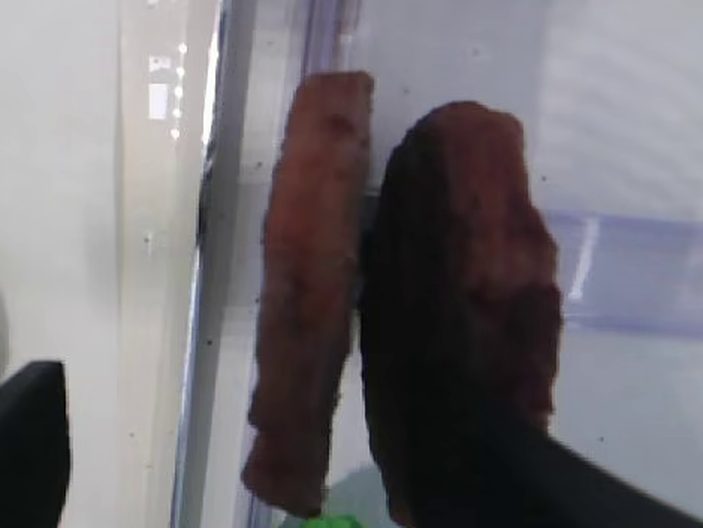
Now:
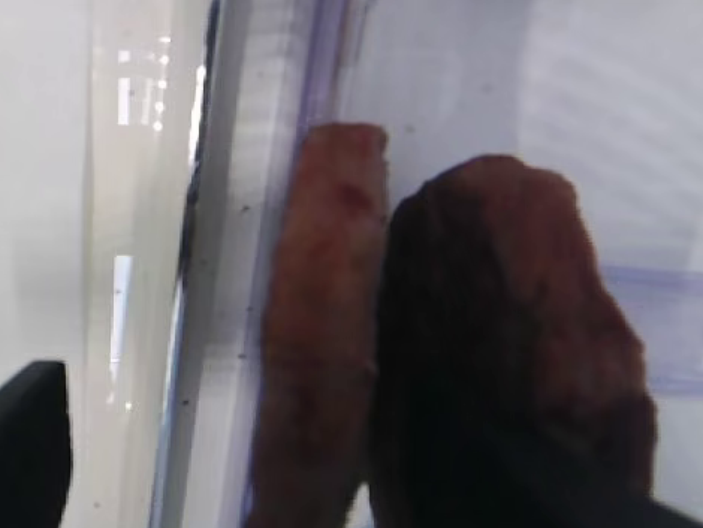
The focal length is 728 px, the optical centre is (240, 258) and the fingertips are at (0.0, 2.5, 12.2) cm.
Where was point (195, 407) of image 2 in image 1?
[217, 348]
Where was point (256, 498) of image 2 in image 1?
[261, 371]
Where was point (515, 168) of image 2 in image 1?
[475, 110]
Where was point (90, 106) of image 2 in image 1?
[120, 88]
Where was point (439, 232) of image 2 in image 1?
[412, 167]
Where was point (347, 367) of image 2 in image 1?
[331, 256]
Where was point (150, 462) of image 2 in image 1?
[178, 398]
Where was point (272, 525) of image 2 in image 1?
[275, 391]
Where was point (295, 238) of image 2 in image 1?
[291, 159]
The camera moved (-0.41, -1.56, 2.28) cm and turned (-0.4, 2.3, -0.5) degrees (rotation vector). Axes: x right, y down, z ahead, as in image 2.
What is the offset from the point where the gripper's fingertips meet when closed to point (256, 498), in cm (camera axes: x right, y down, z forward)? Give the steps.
Match in image 1: (261, 371)
Lens distortion: small
With the camera's turn undone = (261, 371) rotated by (0.4, -2.3, 0.5) degrees = (231, 366)
Disparity in y = 366 - 498 = -132 px
Pixels from centre = 366 - 258 = 108 px
Depth = (focal length * move down - pixels from centre * move ahead) / disparity = (728 * (-1.56) - 108 * 2.28) / (-132) = (-1135.68 - 246.24) / (-132) = -1381.92 / (-132) = 10.5 cm
Right of the camera = (x - centre x) * depth / focal length = (256 - 240) * 10.5 / 728 = 0.2 cm
Down from the camera = (y - centre y) * depth / focal length = (498 - 258) * 10.5 / 728 = 3.5 cm
From the fingertips = (right, down, depth) - fingertips = (0.2, 3.5, 10.5) - (0.0, 2.5, 12.2) = (0.2, 1.0, -1.7) cm
Would closing now pinch that exact spot? yes
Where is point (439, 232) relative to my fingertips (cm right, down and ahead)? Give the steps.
Match in image 1: (412, 167)
Lens distortion: small
With the camera's turn undone = (412, 167) rotated by (0.4, -2.3, 0.5) degrees = (382, 164)
Disparity in y = 164 - 232 = -68 px
Pixels from centre = 164 - 258 = -94 px
Depth = (focal length * move down - pixels from centre * move ahead) / disparity = (728 * (-1.56) - (-94) * 2.28) / (-68) = (-1135.68 - (-214.32)) / (-68) = -921.36 / (-68) = 13.5 cm
Right of the camera = (x - centre x) * depth / focal length = (439 - 240) * 13.5 / 728 = 3.7 cm
Down from the camera = (y - centre y) * depth / focal length = (232 - 258) * 13.5 / 728 = -0.5 cm
From the fingertips = (right, down, depth) - fingertips = (3.7, -0.5, 13.5) - (0.0, 2.5, 12.2) = (3.7, -3.0, 1.3) cm
Would closing now pinch that exact spot? no
